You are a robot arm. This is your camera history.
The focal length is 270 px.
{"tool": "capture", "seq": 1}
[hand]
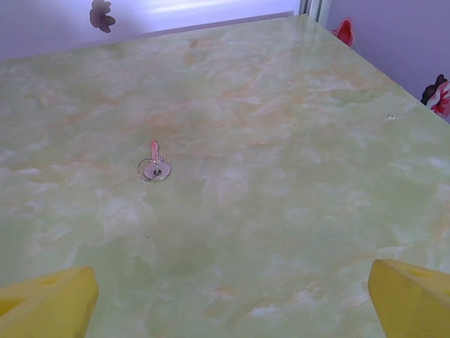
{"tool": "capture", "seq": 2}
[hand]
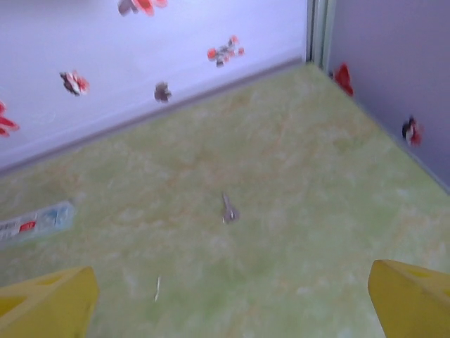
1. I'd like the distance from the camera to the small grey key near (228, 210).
14.5 in.
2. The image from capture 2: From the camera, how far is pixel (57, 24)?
15.4 in.
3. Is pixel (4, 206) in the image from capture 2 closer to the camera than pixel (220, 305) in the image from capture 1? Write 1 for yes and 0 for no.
0
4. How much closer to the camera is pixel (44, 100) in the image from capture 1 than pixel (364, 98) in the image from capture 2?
8.0 in.
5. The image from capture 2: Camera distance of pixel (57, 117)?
19.2 in.
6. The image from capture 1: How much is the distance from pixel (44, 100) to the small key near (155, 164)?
6.3 in.
